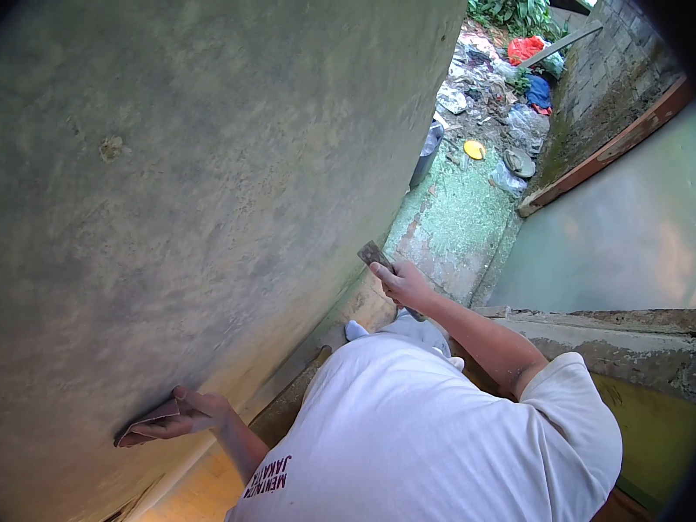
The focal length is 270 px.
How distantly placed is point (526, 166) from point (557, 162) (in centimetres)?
38.8

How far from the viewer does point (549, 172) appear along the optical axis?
1146 mm

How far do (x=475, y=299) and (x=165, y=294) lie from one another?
1536 millimetres

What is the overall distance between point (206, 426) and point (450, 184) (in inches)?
65.73

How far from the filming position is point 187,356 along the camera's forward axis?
0.21 m

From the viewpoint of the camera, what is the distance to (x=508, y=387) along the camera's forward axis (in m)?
0.33

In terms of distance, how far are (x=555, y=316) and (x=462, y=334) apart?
51.8 centimetres

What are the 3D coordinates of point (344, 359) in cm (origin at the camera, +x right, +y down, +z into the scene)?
(-0.4, 15.1, 39.2)

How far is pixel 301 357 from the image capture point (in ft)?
4.71

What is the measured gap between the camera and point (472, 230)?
4.847ft

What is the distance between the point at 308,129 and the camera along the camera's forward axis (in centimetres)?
15.2

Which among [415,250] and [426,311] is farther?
[415,250]

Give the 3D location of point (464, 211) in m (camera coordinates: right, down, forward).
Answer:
(0.711, -0.302, 1.498)

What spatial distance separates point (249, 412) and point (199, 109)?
1.75 m

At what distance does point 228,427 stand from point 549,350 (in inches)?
30.57

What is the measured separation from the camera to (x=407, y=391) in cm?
27.8

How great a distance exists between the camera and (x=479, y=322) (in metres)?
0.38

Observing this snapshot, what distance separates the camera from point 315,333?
140.4cm

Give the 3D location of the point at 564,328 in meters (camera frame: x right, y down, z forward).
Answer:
(0.618, 0.175, 0.551)
